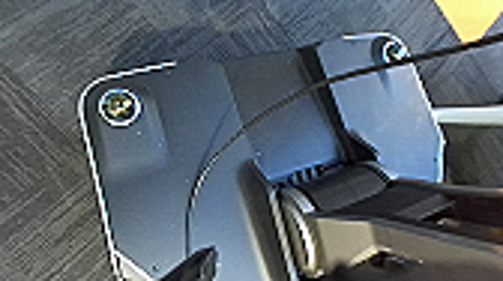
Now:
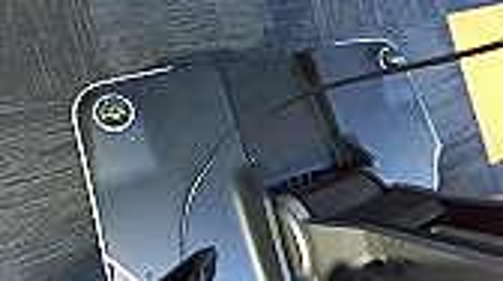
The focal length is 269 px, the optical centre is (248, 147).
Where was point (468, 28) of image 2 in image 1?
out of view
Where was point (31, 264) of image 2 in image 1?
out of view
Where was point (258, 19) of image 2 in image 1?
out of view
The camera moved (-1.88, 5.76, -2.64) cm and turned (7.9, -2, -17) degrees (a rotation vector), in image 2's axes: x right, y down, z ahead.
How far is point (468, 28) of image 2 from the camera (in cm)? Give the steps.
In image 1: out of view, so can't triangulate
Depth ~ 110.5 cm
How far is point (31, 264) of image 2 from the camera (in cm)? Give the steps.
In image 1: out of view, so can't triangulate
Depth ~ 56.1 cm
